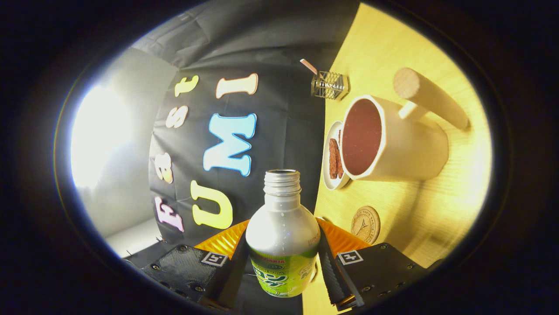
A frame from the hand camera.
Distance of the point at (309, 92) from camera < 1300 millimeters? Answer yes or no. yes
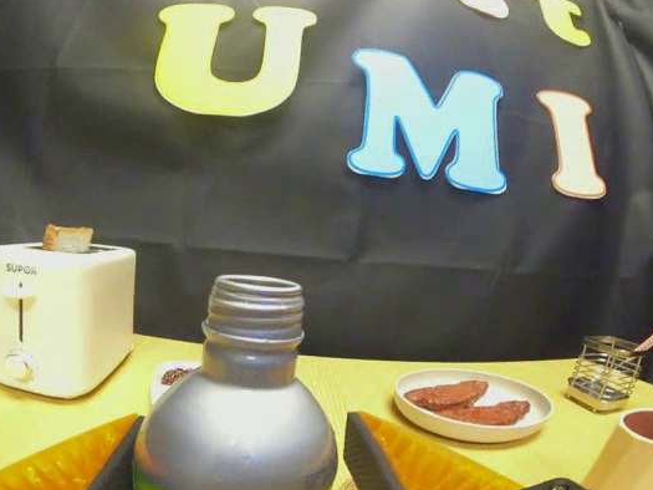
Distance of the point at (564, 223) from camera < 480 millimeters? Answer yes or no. no
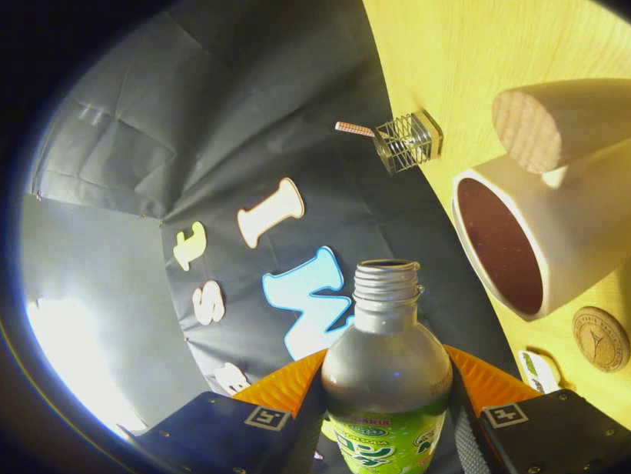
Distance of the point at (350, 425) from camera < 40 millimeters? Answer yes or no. no
